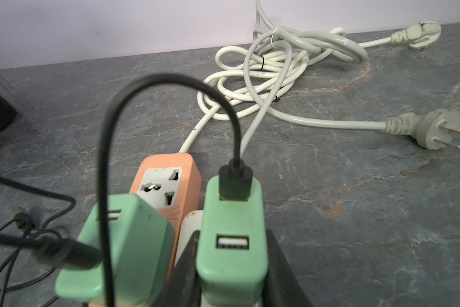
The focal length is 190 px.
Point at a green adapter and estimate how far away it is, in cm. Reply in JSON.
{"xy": [232, 204], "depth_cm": 8.2}
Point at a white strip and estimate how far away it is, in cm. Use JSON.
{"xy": [191, 219], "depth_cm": 12.9}
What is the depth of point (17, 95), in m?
0.387
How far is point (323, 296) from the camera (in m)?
0.120
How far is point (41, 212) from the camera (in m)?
0.194
